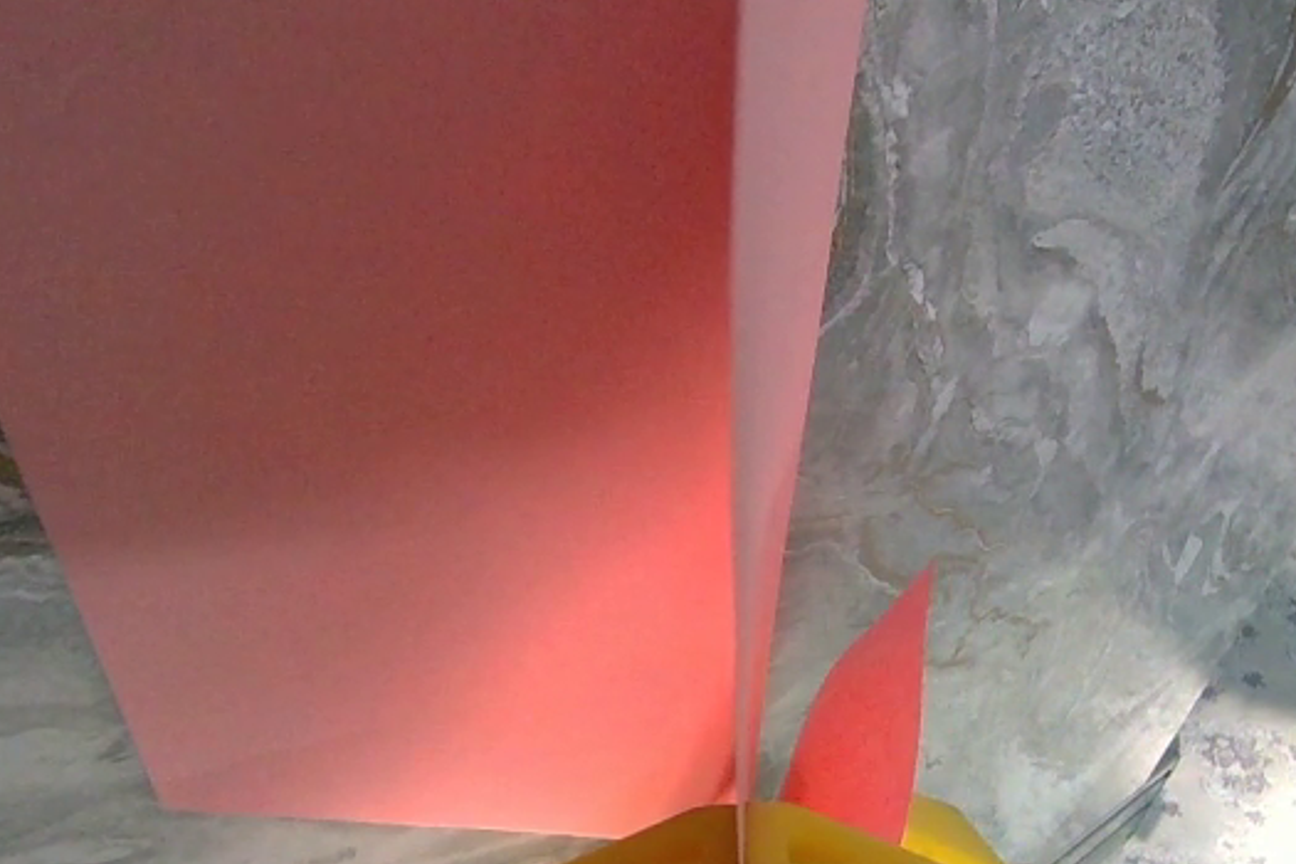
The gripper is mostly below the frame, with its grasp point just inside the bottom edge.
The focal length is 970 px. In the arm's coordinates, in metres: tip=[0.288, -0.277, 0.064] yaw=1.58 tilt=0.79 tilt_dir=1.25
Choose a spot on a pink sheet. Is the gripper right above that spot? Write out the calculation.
Pink sheet: at (356, 230)
Going straight down, the gripper lands at: (480, 609)
Error right in the picture ~ -0.004 m
Error up in the picture ~ 0.051 m
Picture right, in the arm's axes = (cos(yaw), sin(yaw)) = (cos(1.58), sin(1.58)) = (-0.009, 1.000)
Picture up, in the arm's axes = (-sin(yaw), cos(yaw)) = (-1.000, -0.009)
Move = error right * picture right + error up * picture up = -0.004 * (-0.009, 1.000) + 0.051 * (-1.000, -0.009) = (-0.051, -0.004) m
Target = tip + move = (0.288, -0.277) + (-0.051, -0.004) = (0.237, -0.281) m
Distance to move = sqrt((-0.051)**2 + (-0.004)**2) = 0.051 m
Lined up (within 0.02 m)? 0.051 >= 0.02, so no
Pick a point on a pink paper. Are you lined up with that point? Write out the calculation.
Pink paper: at (855, 756)
Going straight down, the gripper lands at: (480, 609)
Error right in the picture ~ 0.047 m
Error up in the picture ~ -0.046 m
Picture right, in the arm's axes = (cos(yaw), sin(yaw)) = (cos(1.58), sin(1.58)) = (-0.009, 1.000)
Picture up, in the arm's axes = (-sin(yaw), cos(yaw)) = (-1.000, -0.009)
Move = error right * picture right + error up * picture up = 0.047 * (-0.009, 1.000) + (-0.046) * (-1.000, -0.009) = (0.046, 0.047) m
Target = tip + move = (0.288, -0.277) + (0.046, 0.047) = (0.334, -0.230) m
Distance to move = sqrt(0.046**2 + 0.047**2) = 0.066 m
Lined up (within 0.02 m)? 0.066 >= 0.02, so no
